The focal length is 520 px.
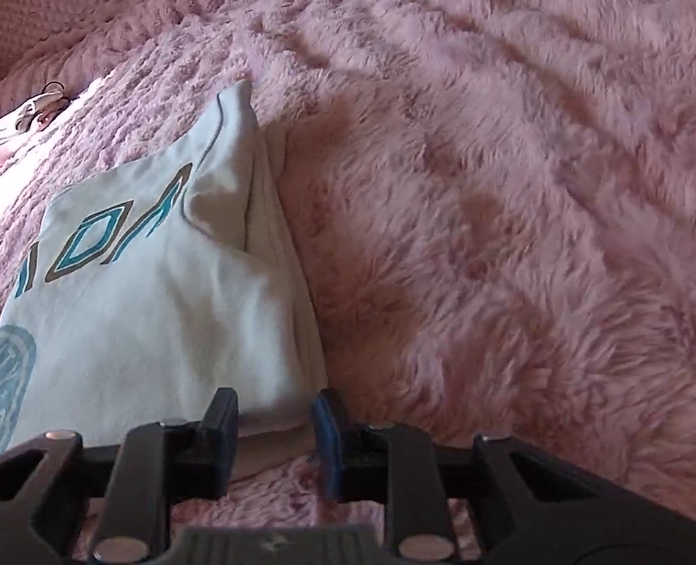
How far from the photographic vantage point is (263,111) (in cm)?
40.0

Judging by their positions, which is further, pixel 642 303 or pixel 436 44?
pixel 436 44

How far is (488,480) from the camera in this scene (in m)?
0.078

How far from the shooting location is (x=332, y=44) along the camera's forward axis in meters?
0.451

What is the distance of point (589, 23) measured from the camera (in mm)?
270

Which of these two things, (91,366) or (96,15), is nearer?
(91,366)

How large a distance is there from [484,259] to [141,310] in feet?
0.464

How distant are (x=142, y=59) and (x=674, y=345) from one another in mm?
1265

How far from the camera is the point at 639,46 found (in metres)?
0.227

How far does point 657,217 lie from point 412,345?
10.0 centimetres

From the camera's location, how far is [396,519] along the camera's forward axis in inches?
2.56

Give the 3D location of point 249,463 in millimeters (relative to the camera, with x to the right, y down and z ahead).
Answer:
(-29, 54, 148)

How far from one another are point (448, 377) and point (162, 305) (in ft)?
0.392

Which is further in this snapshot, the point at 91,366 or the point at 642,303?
the point at 91,366

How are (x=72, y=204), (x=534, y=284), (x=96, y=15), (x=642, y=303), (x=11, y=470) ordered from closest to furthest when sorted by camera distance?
(x=11, y=470) → (x=642, y=303) → (x=534, y=284) → (x=72, y=204) → (x=96, y=15)

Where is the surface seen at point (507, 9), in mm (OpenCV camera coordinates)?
(124, -199, 334)

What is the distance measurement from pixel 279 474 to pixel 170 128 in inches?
17.14

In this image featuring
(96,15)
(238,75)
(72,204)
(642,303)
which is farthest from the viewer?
(96,15)

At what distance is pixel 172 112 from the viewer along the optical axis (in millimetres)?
568

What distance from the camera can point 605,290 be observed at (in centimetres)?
15.4

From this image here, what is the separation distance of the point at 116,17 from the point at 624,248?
187.1 centimetres

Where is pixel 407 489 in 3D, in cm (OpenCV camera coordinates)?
(1.0, 3.1, 7.3)

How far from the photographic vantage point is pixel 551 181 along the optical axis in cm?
19.8
